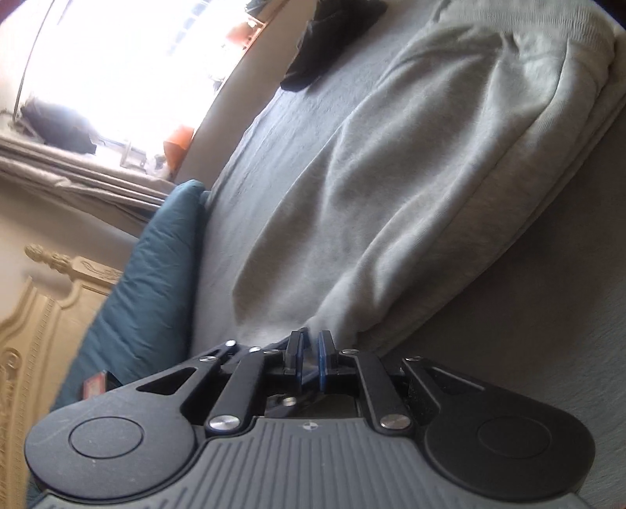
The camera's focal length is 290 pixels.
the teal pillow at 149,274 vs the surface at 85,166 nearer camera = The teal pillow at 149,274
the surface at 242,287 vs the surface at 518,141 nearer camera = The surface at 518,141
the surface at 213,374 vs the surface at 433,284 nearer camera = The surface at 213,374
